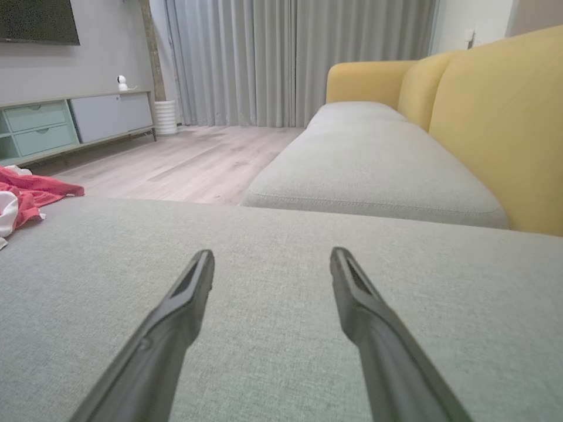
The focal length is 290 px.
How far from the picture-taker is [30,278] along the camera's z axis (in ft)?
0.93

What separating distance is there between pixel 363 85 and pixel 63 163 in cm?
263.8

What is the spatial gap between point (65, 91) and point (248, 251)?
2933 mm

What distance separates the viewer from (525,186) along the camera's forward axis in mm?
584

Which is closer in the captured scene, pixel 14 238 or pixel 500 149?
pixel 14 238

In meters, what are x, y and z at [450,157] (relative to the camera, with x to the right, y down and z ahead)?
(0.470, -0.148, 0.835)

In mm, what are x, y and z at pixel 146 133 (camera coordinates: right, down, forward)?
(-1526, -872, 3275)

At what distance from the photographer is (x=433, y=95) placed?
1.48 meters

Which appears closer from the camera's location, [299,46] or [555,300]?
[555,300]

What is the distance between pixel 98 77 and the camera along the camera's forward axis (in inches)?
106.34

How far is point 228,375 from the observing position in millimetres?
187

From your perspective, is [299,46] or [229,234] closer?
[229,234]

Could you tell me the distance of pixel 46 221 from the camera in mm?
419

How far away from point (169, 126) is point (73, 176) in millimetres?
1545

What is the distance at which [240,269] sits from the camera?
0.29 meters

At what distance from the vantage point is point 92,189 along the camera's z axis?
1.70m

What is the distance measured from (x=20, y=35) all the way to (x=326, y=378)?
2853 millimetres
